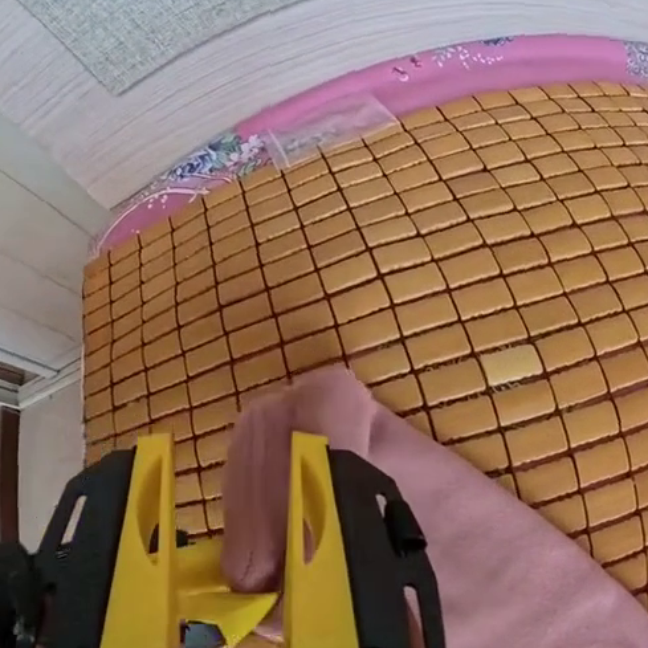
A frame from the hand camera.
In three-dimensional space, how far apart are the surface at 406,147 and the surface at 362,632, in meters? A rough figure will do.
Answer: My estimate is 0.35 m.
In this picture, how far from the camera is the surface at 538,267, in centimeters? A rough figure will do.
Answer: 25 cm.
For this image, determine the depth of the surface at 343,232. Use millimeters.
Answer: That's 299 mm.
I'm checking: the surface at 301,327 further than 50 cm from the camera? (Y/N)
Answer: N.
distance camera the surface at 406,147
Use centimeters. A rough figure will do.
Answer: Looks like 33 cm.
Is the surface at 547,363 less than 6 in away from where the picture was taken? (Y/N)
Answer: N.
